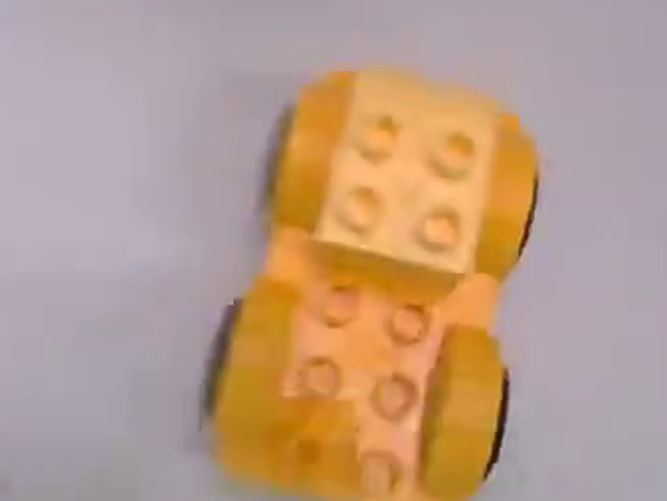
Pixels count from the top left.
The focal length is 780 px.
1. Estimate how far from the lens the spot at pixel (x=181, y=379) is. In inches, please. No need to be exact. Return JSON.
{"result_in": 8}
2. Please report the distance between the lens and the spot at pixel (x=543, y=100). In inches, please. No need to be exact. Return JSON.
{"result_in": 9}
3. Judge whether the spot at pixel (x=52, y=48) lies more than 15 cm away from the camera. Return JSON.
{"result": true}
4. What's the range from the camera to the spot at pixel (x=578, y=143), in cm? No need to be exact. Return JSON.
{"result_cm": 21}
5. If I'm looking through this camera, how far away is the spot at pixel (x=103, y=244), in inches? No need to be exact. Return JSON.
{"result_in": 8}
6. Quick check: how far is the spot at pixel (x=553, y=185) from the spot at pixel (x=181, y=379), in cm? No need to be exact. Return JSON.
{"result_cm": 11}
